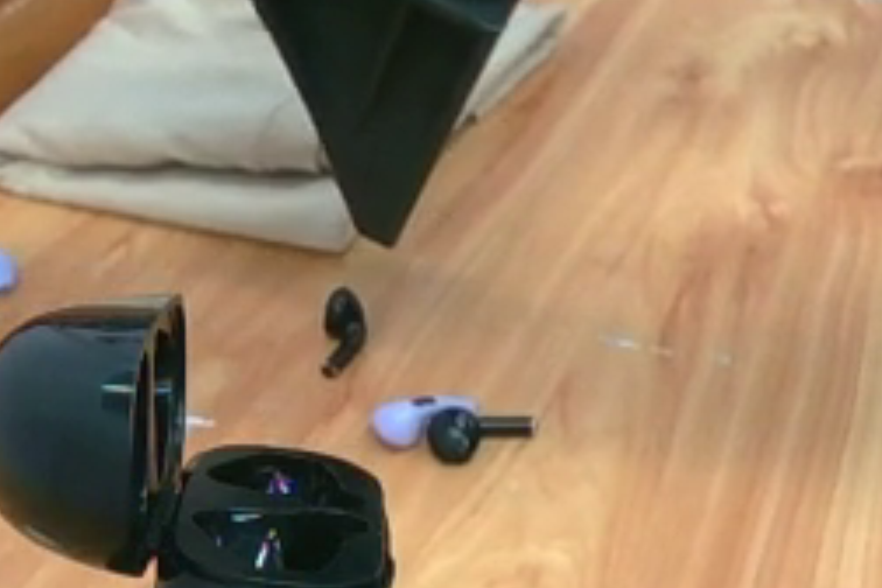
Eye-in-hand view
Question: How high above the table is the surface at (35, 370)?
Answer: 7.8 in

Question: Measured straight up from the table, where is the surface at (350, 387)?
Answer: 0.0 in

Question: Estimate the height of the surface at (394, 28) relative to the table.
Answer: 4.6 in

